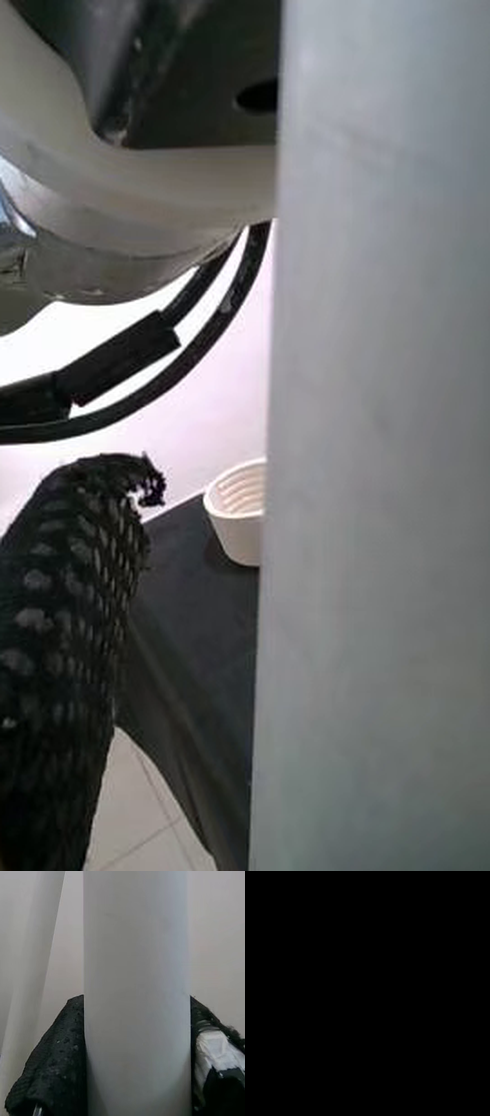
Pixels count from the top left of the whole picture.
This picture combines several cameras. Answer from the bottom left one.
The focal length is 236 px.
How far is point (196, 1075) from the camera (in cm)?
6.4
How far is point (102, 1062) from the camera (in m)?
0.06
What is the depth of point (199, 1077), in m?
0.06
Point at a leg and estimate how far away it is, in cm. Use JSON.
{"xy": [136, 984], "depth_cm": 5.9}
